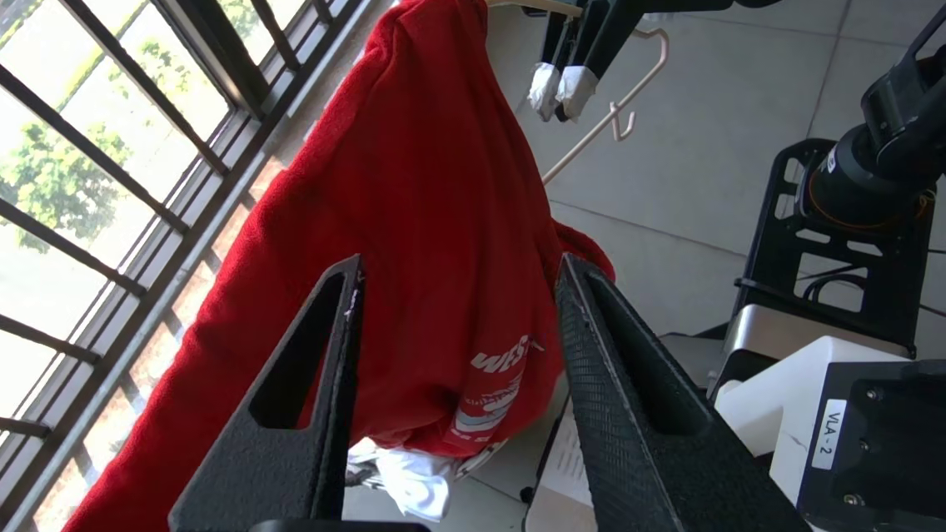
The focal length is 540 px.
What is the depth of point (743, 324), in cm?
54.5
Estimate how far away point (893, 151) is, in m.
0.446
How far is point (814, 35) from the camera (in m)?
1.186
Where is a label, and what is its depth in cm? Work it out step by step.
Location: (828, 434)
Opposite edges: (820, 468), (838, 398)
Span in the image = sqrt((838 - 820)^2 + (468 - 398)^2) = 72 px
Physical span: about 4.0 cm
Distance = focal length * physical span / span in the image = 540 * 4.0 / 72 = 30.0 cm
